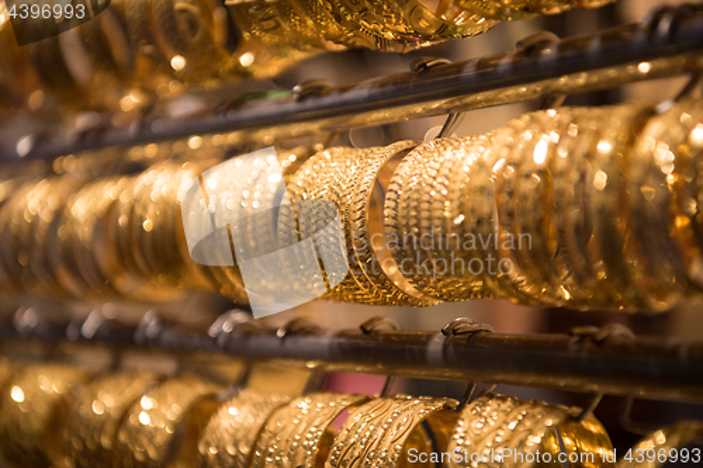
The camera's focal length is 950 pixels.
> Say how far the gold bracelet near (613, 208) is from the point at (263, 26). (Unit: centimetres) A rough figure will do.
Around 18 centimetres.
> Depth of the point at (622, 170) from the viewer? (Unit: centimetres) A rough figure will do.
Around 32 centimetres.
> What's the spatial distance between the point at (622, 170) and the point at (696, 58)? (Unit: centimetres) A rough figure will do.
Around 5 centimetres.
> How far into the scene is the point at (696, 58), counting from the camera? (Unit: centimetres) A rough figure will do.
Around 33 centimetres.
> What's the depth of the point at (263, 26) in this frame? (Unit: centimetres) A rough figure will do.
Around 42 centimetres.
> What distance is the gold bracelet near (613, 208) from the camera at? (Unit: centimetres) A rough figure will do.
Around 32 centimetres.
